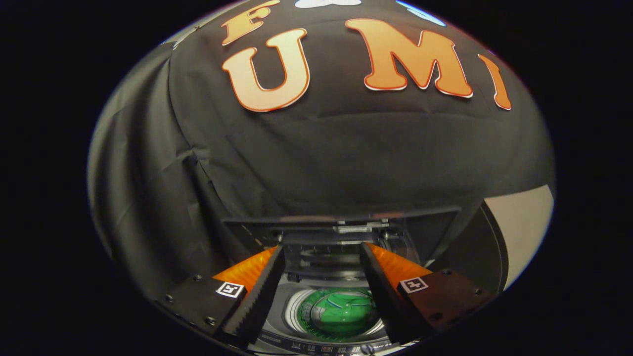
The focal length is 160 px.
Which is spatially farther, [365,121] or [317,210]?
[317,210]

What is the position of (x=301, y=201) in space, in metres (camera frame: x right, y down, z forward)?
(-0.081, 0.097, 0.649)

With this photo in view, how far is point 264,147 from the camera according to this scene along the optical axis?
1.735 ft

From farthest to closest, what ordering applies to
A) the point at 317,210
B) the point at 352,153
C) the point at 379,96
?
the point at 317,210
the point at 352,153
the point at 379,96

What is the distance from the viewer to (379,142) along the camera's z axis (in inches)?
16.80

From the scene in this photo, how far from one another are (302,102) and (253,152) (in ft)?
0.93

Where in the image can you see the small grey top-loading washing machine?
(292, 296)

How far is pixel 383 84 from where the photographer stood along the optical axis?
31.2 cm

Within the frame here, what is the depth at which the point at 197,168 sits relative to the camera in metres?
0.49

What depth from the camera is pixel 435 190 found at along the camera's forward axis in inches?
18.61

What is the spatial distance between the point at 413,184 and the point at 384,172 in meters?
0.12

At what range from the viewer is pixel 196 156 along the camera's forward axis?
1.569 ft

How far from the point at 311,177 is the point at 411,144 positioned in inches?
14.00

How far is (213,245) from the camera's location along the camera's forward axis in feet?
1.75

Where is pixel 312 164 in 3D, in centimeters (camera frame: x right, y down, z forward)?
(-2.9, -6.3, 52.8)

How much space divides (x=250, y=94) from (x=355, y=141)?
1.248 feet

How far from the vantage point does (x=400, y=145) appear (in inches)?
16.36

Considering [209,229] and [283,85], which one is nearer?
[283,85]
